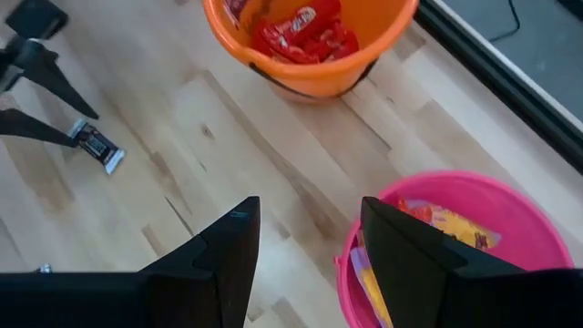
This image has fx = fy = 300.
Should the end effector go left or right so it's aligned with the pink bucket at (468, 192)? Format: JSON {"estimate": "right"}
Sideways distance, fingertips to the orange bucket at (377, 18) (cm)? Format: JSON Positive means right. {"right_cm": 7.0}
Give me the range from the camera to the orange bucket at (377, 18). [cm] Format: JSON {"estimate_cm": 27.3}
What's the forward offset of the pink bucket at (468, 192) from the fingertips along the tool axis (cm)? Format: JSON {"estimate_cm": 10.0}
